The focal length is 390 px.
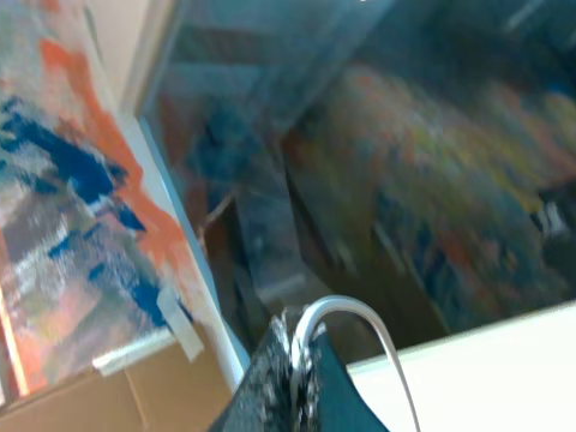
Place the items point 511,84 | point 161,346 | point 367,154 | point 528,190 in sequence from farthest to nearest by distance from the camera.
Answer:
point 511,84 → point 528,190 → point 367,154 → point 161,346

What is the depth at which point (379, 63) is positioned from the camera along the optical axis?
2.068 meters

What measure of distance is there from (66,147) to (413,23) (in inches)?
77.63

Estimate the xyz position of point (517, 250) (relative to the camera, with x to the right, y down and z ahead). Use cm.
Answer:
(109.9, 16.4, 185.8)

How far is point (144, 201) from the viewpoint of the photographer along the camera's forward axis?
1114 mm

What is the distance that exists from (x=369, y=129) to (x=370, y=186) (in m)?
0.332

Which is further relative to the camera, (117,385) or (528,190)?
(528,190)

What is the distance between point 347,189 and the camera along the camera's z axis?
5.147 ft

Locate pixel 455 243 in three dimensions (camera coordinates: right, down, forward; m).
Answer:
(0.726, 0.117, 1.690)

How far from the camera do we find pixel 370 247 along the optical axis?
1.471 m

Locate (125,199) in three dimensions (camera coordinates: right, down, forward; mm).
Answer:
(-456, -45, 1087)

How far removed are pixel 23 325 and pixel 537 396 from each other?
94.1cm

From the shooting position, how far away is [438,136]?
2003 millimetres

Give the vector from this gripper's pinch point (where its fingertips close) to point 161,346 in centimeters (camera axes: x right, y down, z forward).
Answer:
(-31.0, 28.5, 85.8)

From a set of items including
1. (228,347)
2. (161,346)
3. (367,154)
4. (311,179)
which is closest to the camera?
(161,346)

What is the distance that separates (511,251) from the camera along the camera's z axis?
6.010 feet

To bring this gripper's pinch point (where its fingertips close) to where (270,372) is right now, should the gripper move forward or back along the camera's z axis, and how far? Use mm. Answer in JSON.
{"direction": "back", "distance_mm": 22}

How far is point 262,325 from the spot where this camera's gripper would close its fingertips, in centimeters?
105.4

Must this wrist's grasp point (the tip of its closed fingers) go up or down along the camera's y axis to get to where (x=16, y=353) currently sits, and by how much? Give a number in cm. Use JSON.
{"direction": "down", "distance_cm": 25.3}

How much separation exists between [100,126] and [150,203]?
0.287 metres

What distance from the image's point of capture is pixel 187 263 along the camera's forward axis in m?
1.089

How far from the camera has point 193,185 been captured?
4.023 ft

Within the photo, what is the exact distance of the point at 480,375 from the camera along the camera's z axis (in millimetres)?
486

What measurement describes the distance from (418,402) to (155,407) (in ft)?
2.005

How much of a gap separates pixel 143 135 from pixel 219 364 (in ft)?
2.391

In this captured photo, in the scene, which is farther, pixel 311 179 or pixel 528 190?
pixel 528 190

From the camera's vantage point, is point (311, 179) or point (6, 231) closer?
point (6, 231)
